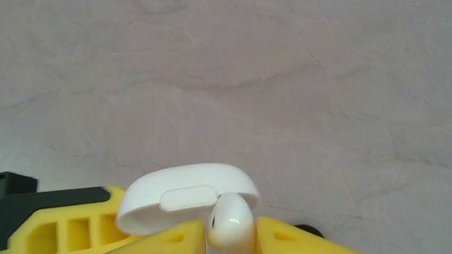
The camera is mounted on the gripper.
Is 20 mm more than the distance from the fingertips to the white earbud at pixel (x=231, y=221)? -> yes
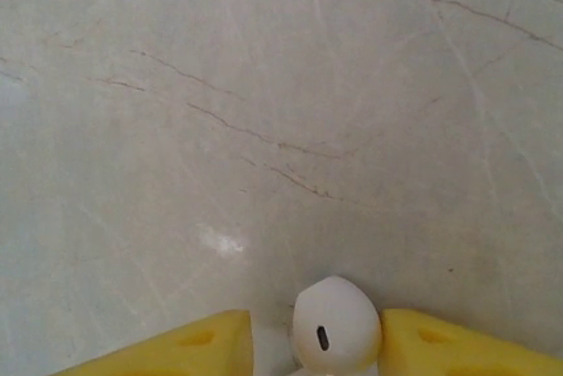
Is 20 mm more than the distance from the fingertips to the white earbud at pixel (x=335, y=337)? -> yes
